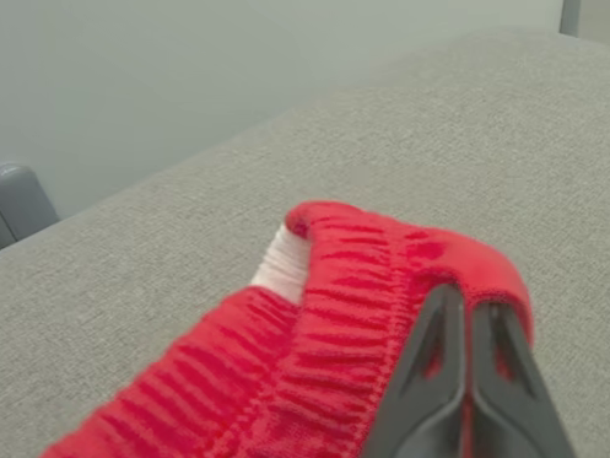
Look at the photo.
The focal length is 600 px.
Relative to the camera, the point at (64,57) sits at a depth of 65.1 cm.
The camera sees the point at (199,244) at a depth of 32.3 cm.
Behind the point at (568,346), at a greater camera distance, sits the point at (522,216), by 7.0 cm.
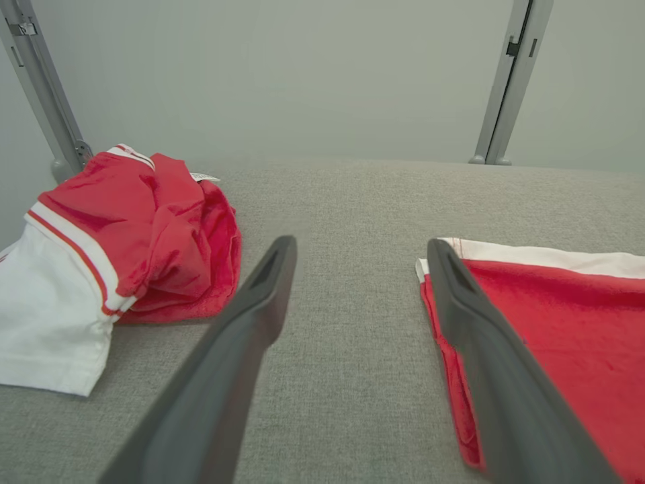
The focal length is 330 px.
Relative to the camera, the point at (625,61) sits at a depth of 60.1 cm.
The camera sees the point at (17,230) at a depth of 62.5 cm.
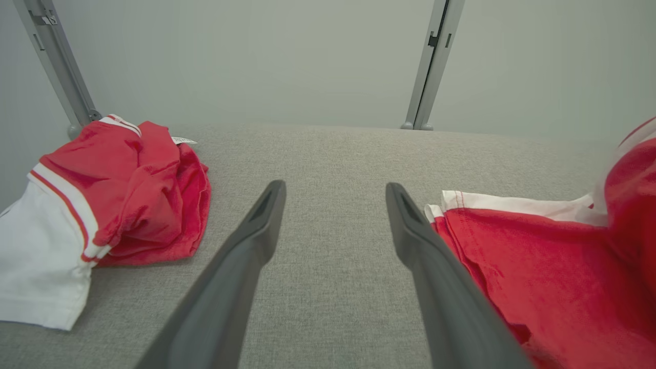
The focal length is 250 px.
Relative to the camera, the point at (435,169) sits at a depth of 32.3 cm.
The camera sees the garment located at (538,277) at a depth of 18.9 cm.
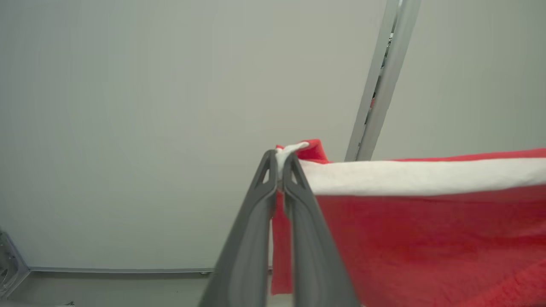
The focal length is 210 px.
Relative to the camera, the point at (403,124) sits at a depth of 54.1 cm.
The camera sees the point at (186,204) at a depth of 57.5 cm.
